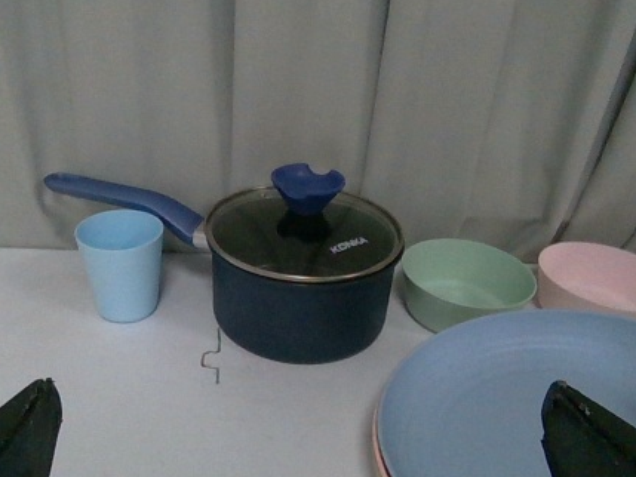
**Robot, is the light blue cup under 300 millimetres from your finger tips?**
no

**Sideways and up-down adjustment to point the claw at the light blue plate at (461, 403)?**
Shift it 161 millimetres right and 244 millimetres down.

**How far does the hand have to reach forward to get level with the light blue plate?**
The light blue plate: 251 millimetres.

